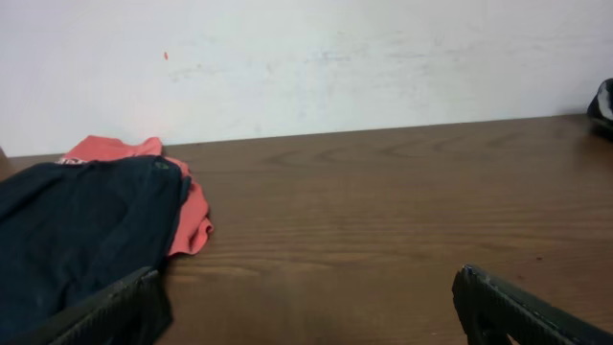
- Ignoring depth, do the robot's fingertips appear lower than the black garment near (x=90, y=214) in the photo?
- Yep
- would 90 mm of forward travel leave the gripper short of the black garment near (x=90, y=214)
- Yep
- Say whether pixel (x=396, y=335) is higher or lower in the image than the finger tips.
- Lower
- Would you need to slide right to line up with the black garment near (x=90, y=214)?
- Nope
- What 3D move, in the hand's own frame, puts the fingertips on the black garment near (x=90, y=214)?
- 230 mm to the left, 109 mm down, 201 mm forward
